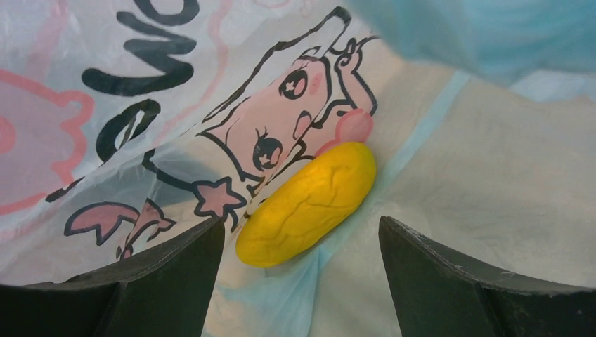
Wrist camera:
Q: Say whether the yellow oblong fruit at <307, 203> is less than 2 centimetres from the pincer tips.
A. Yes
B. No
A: B.
